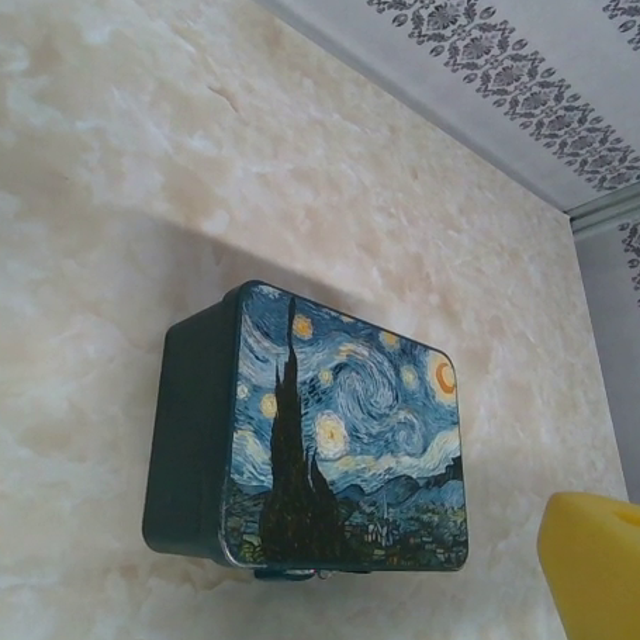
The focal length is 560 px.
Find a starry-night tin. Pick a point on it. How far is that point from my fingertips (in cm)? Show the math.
Where the fingertips would meet: pixel (266, 516), depth ≈ 9.4 cm
Starry-night tin: pixel (307, 450), depth ≈ 26.0 cm
Forward = object depth − fingertip depth = 26.0 − 9.4 = 16.6 cm
Right of the fingertips ≈ 2.0 cm
Down from the fingertips ≈ 3.0 cm
Total distance = √(forward² + right² + down²) = √(16.6² + 2.0² + 3.0²) = 17.0 cm
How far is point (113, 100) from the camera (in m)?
0.338
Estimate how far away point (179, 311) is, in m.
0.327
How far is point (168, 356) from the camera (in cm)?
30.6
